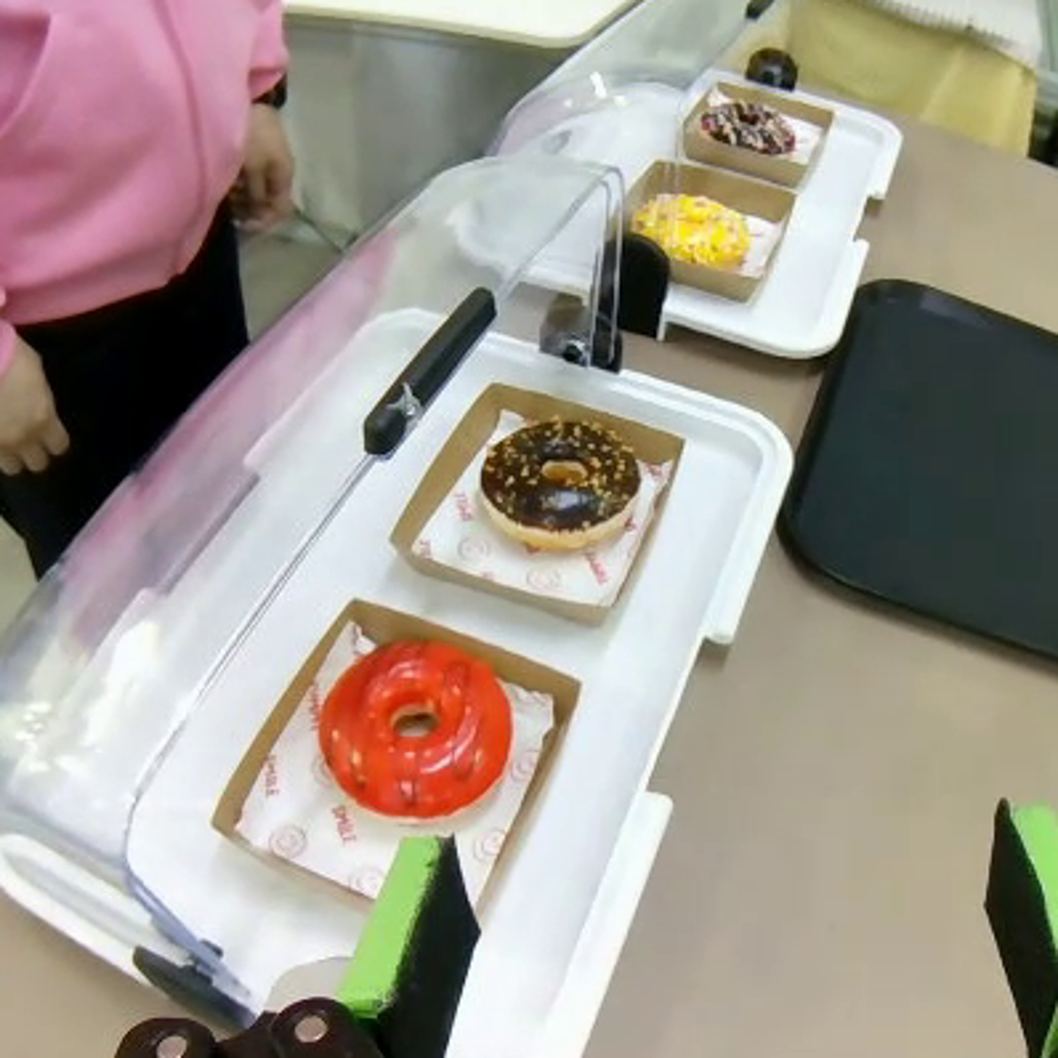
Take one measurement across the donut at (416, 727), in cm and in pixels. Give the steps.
Physical span: about 9.1 cm
Opposite edges: (320, 732), (511, 732)
Span in the image = 511 - 320 = 191 px
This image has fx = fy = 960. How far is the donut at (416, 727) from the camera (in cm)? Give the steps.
Distance = focal length * physical span / span in the image = 960 * 9.1 / 191 = 45.7 cm
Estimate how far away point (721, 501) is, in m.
0.593
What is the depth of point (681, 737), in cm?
49.3
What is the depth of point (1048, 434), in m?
0.695
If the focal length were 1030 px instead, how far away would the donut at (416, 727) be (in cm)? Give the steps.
Distance = focal length * physical span / span in the image = 1030 * 9.1 / 191 = 49.1 cm
